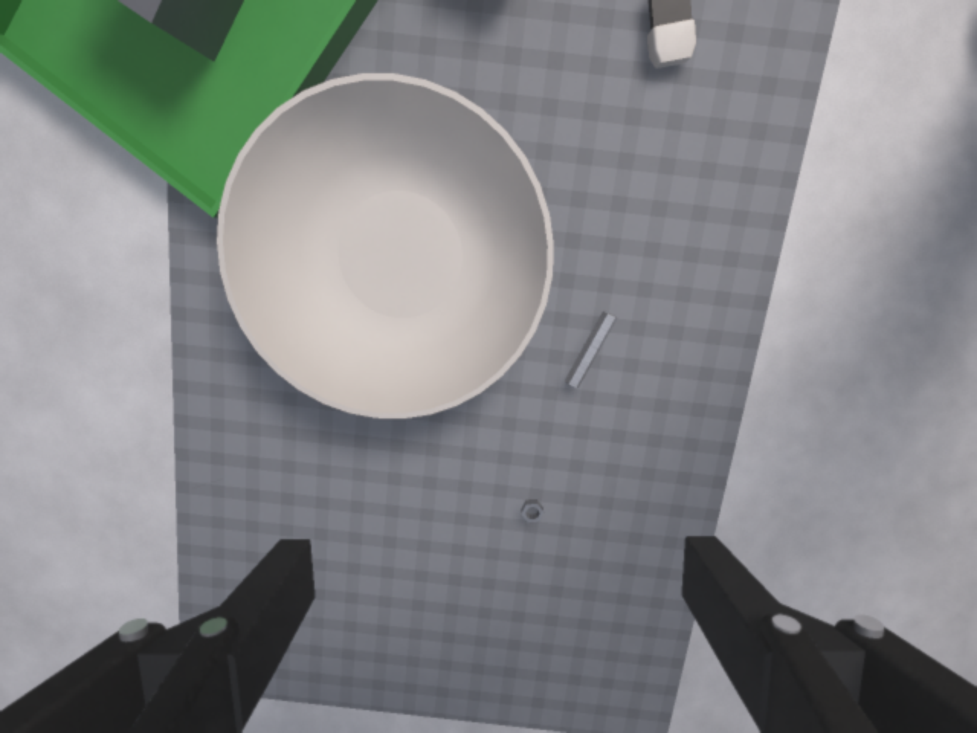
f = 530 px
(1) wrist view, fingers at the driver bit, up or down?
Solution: up
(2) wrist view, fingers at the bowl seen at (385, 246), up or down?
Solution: up
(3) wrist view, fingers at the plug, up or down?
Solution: up
